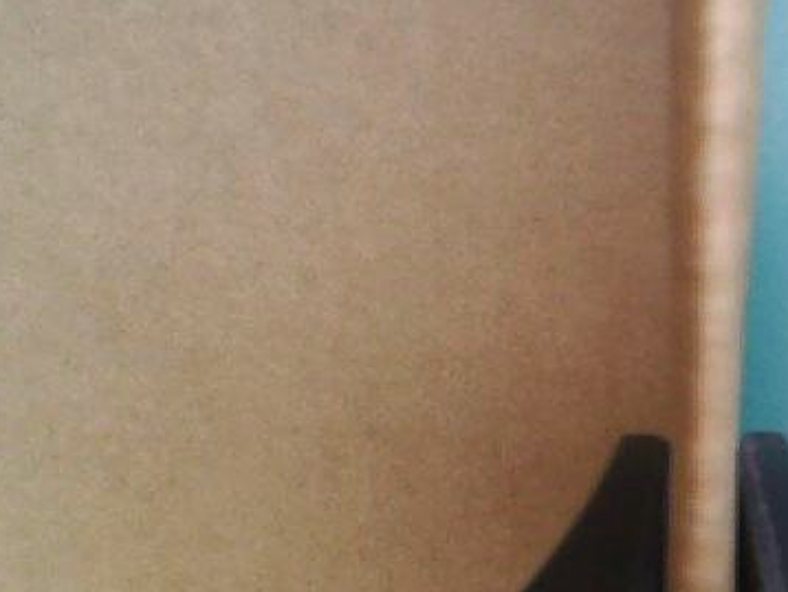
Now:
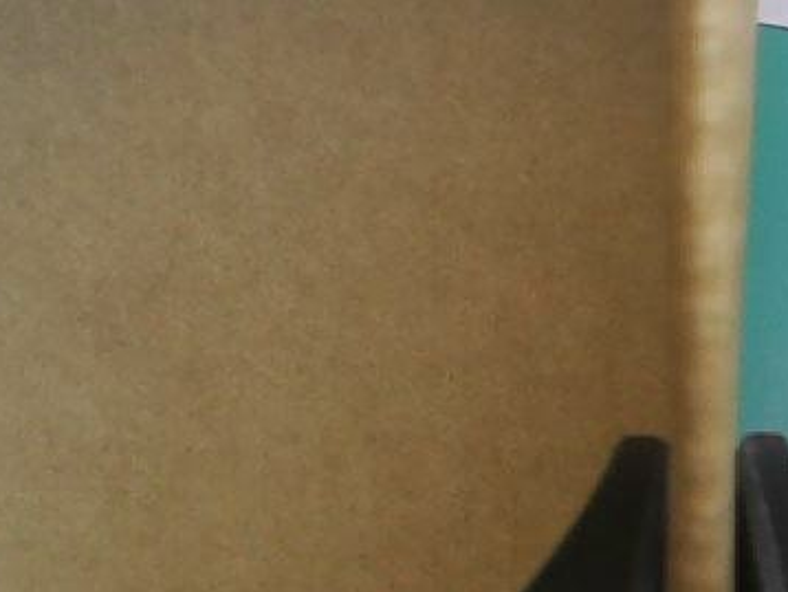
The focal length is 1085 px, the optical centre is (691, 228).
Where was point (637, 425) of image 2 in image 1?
moved
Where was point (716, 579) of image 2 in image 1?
moved
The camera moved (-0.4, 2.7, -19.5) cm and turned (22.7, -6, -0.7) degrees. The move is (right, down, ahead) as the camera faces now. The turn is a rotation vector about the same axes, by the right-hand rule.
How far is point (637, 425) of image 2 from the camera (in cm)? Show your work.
Same point in image 1: it moved, so can't triangulate
Estimated depth: about 16.7 cm
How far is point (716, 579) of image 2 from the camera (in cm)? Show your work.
Same point in image 1: it moved, so can't triangulate
Estimated depth: about 9.2 cm
